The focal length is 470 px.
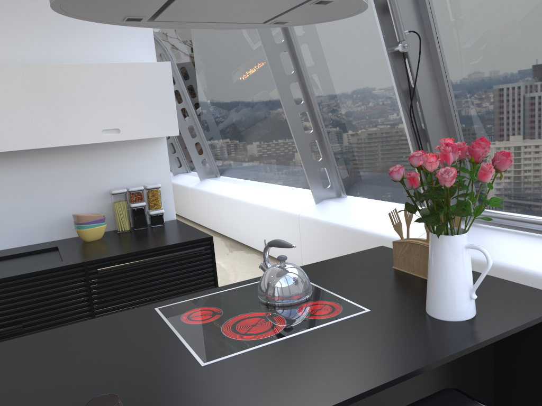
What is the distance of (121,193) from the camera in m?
3.40

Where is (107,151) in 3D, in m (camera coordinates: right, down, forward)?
(-1.21, -0.38, 3.48)

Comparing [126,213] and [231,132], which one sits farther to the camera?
[231,132]

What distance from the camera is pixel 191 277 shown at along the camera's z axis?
304 cm

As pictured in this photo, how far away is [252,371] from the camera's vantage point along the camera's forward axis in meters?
1.34

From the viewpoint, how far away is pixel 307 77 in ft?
14.6

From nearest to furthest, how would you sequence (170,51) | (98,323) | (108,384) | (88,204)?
(108,384)
(98,323)
(88,204)
(170,51)

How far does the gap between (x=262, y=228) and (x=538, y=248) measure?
3.20 metres

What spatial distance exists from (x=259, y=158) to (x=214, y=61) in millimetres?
1379

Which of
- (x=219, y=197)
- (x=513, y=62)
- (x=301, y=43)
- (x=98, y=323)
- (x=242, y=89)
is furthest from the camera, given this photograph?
(x=219, y=197)

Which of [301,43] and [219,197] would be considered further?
[219,197]

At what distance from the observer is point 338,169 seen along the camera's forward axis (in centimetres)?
469

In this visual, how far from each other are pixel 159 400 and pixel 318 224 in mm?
3231

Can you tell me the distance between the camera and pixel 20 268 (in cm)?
275

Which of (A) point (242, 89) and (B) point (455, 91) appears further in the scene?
(A) point (242, 89)

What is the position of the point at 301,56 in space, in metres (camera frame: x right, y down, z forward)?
(0.29, -1.36, 4.38)

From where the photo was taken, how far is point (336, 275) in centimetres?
210

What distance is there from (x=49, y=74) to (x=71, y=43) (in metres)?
0.47

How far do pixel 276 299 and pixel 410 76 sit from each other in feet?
7.34

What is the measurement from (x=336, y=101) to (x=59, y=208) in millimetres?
2472

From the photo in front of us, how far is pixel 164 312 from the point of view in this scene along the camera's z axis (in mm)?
1837

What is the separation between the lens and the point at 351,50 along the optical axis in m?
3.77

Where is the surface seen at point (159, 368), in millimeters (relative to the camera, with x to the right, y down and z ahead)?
(-334, 495, 1405)
